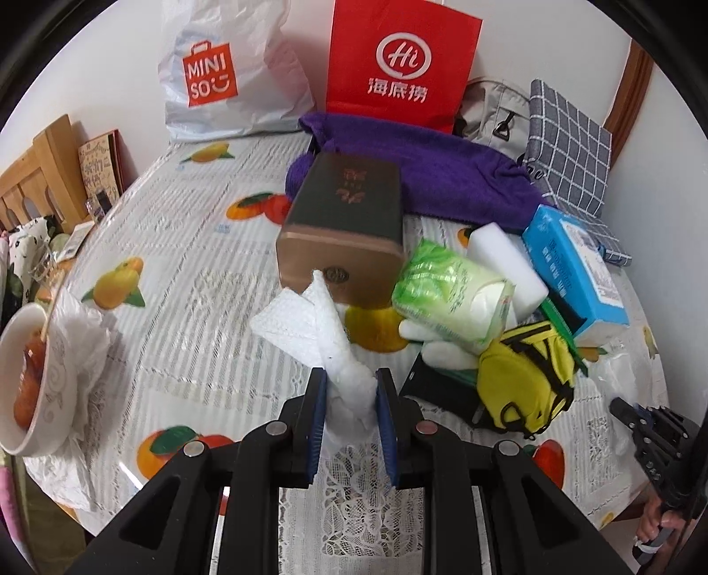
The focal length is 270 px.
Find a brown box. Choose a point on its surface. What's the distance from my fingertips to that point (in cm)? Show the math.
Where the fingertips would meet: pixel (349, 378), depth ≈ 13.1 cm
Brown box: pixel (345, 235), depth ≈ 16.0 cm
Ahead = object depth - fingertip depth = 16.0 - 13.1 = 2.9 cm
Right of the fingertips ≈ -0.2 cm
Down from the fingertips ≈ -7.8 cm
Total distance = √(ahead² + right² + down²) = √(2.9² + (-0.2)² + (-7.8)²) = 8.3 cm
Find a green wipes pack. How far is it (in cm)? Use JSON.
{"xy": [452, 292], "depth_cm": 17.1}
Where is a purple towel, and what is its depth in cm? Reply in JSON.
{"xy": [443, 177], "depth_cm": 33.6}
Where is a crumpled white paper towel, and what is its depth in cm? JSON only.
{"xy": [319, 332], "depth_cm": 13.4}
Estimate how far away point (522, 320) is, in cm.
19.1
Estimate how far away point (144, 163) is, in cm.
49.5
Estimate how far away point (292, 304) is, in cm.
14.3
